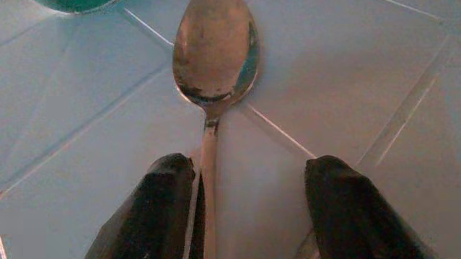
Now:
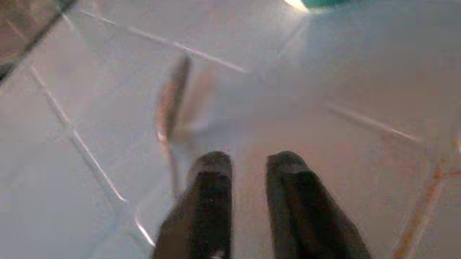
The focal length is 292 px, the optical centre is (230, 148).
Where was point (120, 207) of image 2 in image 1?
out of view
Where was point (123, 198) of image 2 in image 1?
out of view
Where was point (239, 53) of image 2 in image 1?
out of view
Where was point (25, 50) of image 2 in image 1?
out of view
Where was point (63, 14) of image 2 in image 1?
out of view
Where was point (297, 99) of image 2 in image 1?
out of view
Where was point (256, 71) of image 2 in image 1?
out of view
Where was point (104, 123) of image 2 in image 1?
out of view
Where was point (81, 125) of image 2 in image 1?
out of view
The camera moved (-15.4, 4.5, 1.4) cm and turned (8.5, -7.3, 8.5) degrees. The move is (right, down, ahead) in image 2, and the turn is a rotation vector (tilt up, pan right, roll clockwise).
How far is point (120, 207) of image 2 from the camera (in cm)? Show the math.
Match in image 1: out of view, so can't triangulate
Depth by eye: about 13.9 cm
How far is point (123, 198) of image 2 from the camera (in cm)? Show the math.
Match in image 1: out of view, so can't triangulate
Depth by eye: about 14.1 cm
